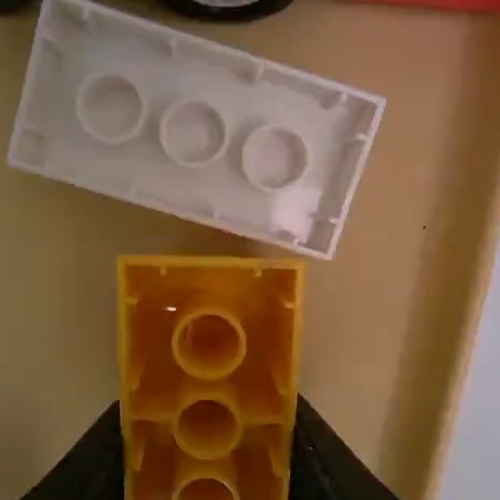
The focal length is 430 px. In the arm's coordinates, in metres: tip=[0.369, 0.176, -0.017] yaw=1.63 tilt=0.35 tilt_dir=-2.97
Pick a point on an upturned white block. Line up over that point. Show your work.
Upturned white block: at (191, 136)
Spot straight below the gripper: (208, 419)
Gap right in the image ≈ -0.002 m
Gap up in the image ≈ 0.059 m
Image right, in the arm's axes = (cos(yaw), sin(yaw)) = (cos(1.63), sin(1.63)) = (-0.059, 0.998)
Image up, in the arm's axes = (-sin(yaw), cos(yaw)) = (-0.998, -0.059)
Move = gap right × image right + gap up × image up = -0.002 × (-0.059, 0.998) + 0.059 × (-0.998, -0.059) = (-0.059, -0.005) m
Target = tip + move = (0.369, 0.176) + (-0.059, -0.005) = (0.310, 0.171) m
Length of the move = √((-0.059)² + (-0.005)²) = 0.059 m
Lined up to begin with (within 0.02 m)? 0.059 ≥ 0.02, so no
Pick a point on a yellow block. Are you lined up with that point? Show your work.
Yellow block: at (208, 391)
Spot straight below the gripper: (208, 419)
Gap right in the image ≈ 0.001 m
Gap up in the image ≈ 0.012 m
Image right, in the arm's axes = (cos(yaw), sin(yaw)) = (cos(1.63), sin(1.63)) = (-0.059, 0.998)
Image up, in the arm's axes = (-sin(yaw), cos(yaw)) = (-0.998, -0.059)
Move = gap right × image right + gap up × image up = 0.001 × (-0.059, 0.998) + 0.012 × (-0.998, -0.059) = (-0.012, 0.000) m
Target = tip + move = (0.369, 0.176) + (-0.012, 0.000) = (0.357, 0.176) m
Length of the move = √((-0.012)² + 0.000²) = 0.012 m
Lined up (within 0.02 m)? 0.012 < 0.02, so yes
